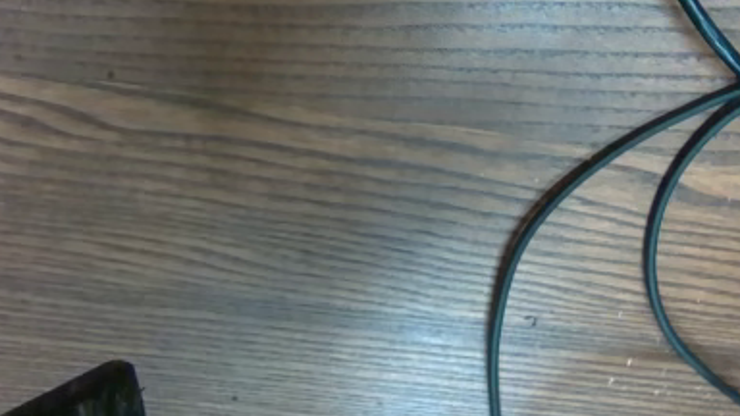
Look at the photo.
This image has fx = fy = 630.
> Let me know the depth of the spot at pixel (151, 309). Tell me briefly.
Around 9.5 inches.
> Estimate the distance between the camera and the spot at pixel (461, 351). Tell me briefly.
Looks like 9.5 inches.
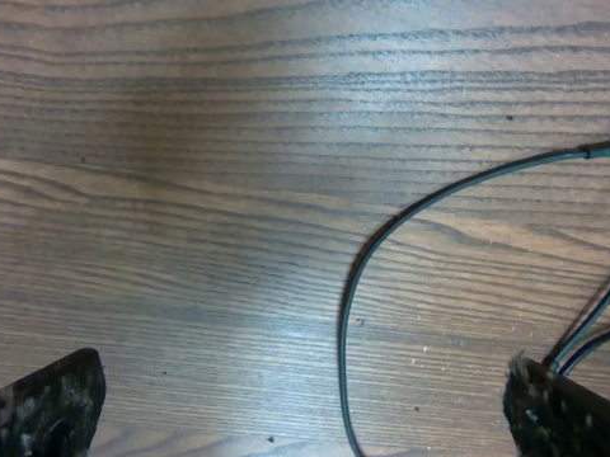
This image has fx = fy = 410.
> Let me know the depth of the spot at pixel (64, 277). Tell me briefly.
Around 8.6 inches.
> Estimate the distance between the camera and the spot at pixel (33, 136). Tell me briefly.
Looks like 7.7 inches.
